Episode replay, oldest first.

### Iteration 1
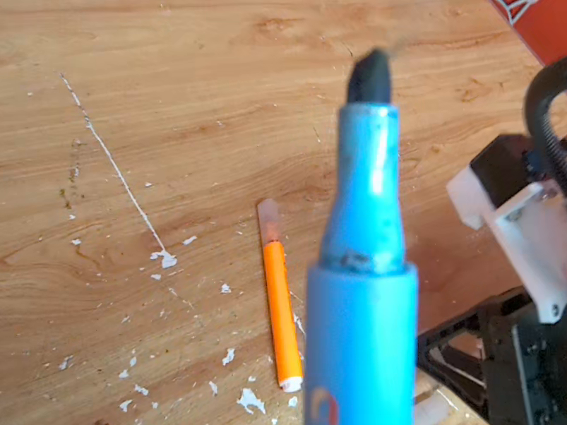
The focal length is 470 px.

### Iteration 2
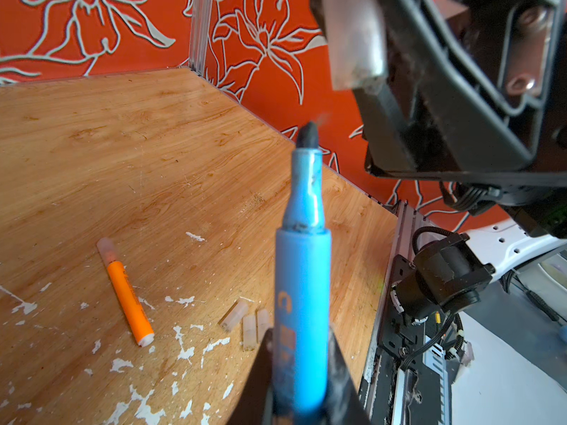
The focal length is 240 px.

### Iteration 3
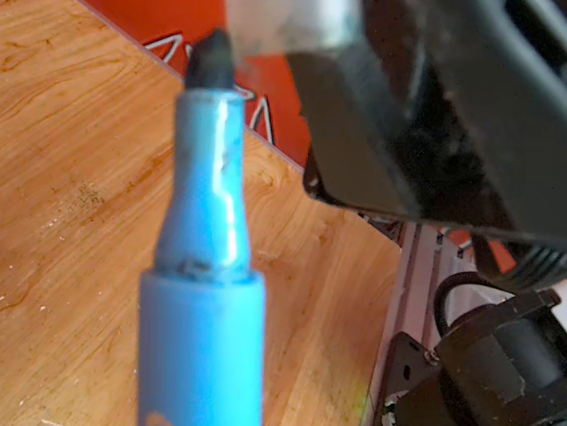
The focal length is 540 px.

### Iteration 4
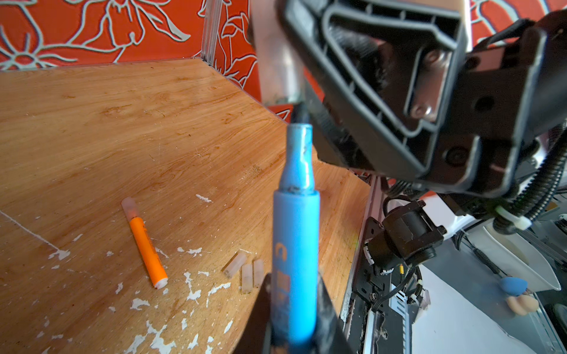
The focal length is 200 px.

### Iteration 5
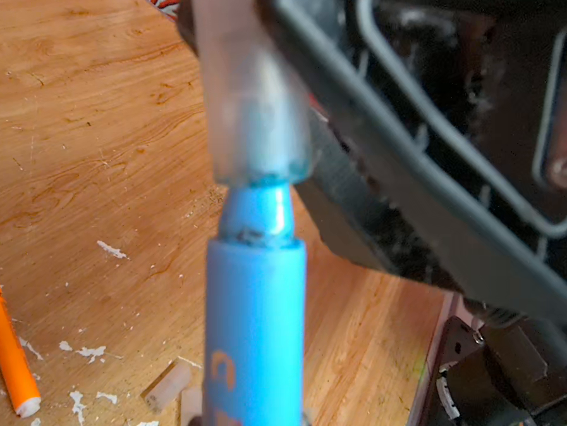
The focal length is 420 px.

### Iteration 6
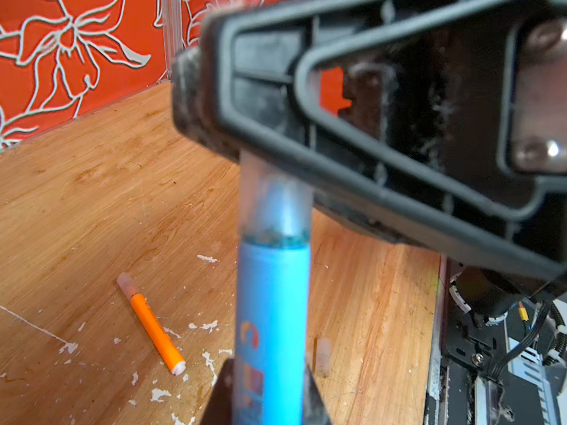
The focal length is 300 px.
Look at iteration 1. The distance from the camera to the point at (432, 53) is 552 mm.
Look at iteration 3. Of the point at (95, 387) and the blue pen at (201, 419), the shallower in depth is the blue pen at (201, 419).
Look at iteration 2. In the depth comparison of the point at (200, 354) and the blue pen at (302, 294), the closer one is the blue pen at (302, 294).
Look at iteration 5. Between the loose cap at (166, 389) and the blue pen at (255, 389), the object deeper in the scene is the loose cap.
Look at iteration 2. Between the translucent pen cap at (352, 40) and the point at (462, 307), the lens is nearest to the translucent pen cap at (352, 40).
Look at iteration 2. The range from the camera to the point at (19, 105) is 401 mm.
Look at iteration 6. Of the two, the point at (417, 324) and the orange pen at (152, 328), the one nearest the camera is the orange pen at (152, 328).
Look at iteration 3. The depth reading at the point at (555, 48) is 75 mm.
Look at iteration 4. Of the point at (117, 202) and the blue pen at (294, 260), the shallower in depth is the blue pen at (294, 260).
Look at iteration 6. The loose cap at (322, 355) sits 340 mm from the camera.
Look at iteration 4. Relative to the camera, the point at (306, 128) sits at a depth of 61 mm.
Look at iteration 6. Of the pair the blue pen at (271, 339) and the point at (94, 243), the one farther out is the point at (94, 243).
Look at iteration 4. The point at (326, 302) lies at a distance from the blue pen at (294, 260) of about 22 mm.
